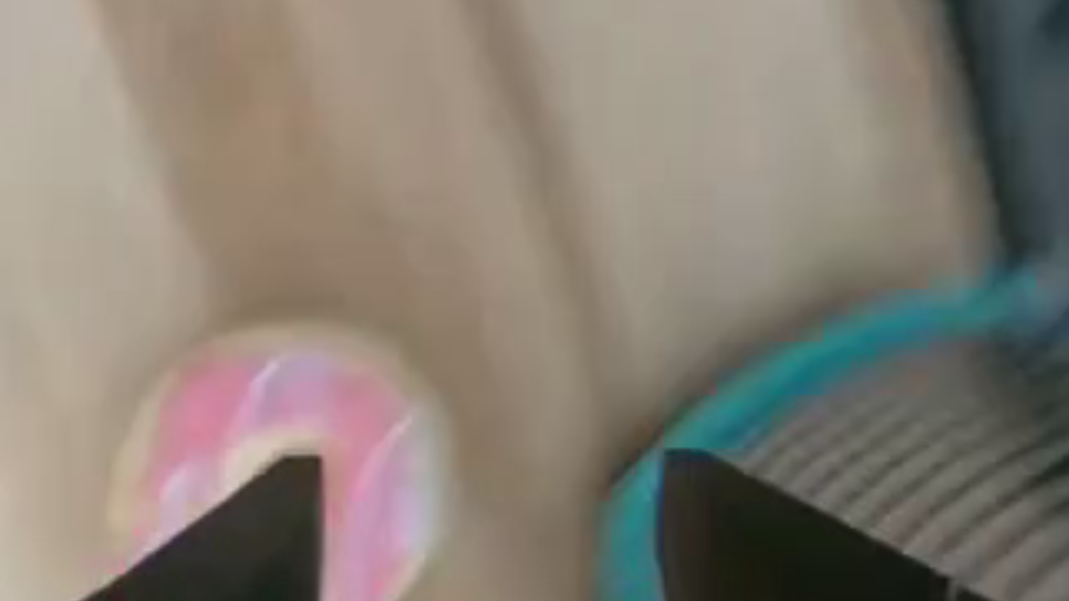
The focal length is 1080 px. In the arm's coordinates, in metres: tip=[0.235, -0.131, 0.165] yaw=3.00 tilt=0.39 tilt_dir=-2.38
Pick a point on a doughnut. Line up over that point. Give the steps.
Doughnut: pixel (380, 476)
Spot straight below the gripper: (289, 363)
Gap right in the image: about 0.021 m
Gap up in the image: about -0.028 m
Image right, in the arm's axes = (cos(yaw), sin(yaw)) = (cos(3.00), sin(3.00)) = (-0.990, 0.141)
Image up, in the arm's axes = (-sin(yaw), cos(yaw)) = (-0.141, -0.990)
Move = gap right * image right + gap up * image up = 0.021 * (-0.990, 0.141) + (-0.028) * (-0.141, -0.990) = (-0.017, 0.031) m
Target = tip + move = (0.235, -0.131) + (-0.017, 0.031) = (0.218, -0.100) m
Distance to move = sqrt((-0.017)^2 + 0.031^2) = 0.035 m
Already lined up (within 0.02 m)? 0.035 >= 0.02, so no
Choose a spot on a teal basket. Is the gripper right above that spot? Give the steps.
Teal basket: pixel (898, 503)
Spot straight below the gripper: (289, 363)
Gap right in the image: about 0.154 m
Gap up in the image: about -0.039 m
Image right, in the arm's axes = (cos(yaw), sin(yaw)) = (cos(3.00), sin(3.00)) = (-0.990, 0.141)
Image up, in the arm's axes = (-sin(yaw), cos(yaw)) = (-0.141, -0.990)
Move = gap right * image right + gap up * image up = 0.154 * (-0.990, 0.141) + (-0.039) * (-0.141, -0.990) = (-0.147, 0.060) m
Target = tip + move = (0.235, -0.131) + (-0.147, 0.060) = (0.088, -0.071) m
Distance to move = sqrt((-0.147)^2 + 0.060^2) = 0.159 m
Lined up (within 0.02 m)? 0.159 >= 0.02, so no
